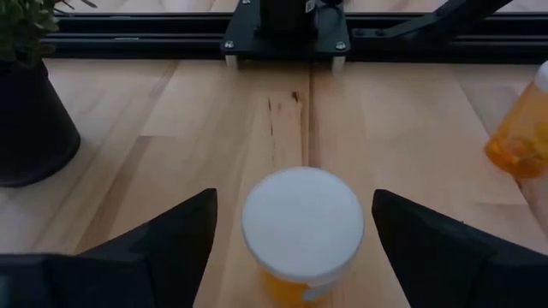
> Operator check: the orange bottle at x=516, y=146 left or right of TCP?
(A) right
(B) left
A
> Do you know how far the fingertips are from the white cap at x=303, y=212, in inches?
0.3 in.
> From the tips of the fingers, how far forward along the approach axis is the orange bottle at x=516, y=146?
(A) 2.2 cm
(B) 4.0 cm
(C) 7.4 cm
C
